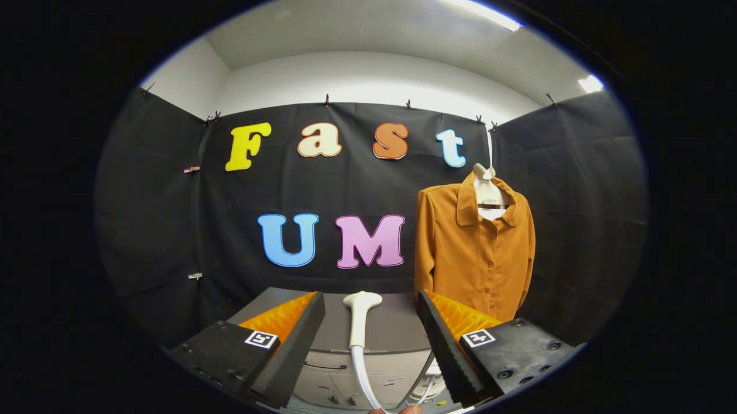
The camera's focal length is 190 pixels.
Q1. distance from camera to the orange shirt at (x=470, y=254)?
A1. 45.8 centimetres

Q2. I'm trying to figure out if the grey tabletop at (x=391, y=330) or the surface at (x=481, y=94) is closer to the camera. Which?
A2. the grey tabletop at (x=391, y=330)

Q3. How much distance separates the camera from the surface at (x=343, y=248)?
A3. 96.3 centimetres

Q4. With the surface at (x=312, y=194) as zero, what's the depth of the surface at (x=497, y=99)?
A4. 29.4 centimetres

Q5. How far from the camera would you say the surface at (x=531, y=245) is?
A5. 46.6 centimetres

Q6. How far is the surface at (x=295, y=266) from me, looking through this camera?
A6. 90.1 centimetres

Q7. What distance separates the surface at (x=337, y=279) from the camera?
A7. 94.5 centimetres

